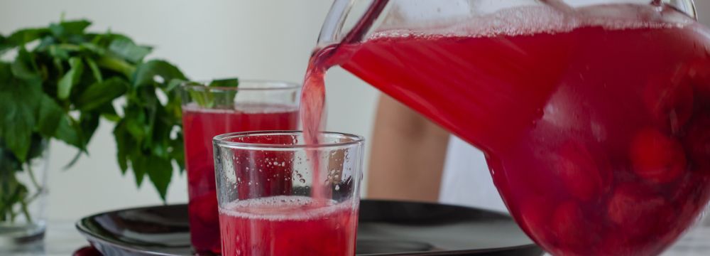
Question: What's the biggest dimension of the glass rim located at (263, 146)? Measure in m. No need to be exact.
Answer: 0.08 m.

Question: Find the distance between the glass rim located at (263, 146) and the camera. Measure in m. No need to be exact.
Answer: 0.70 m.

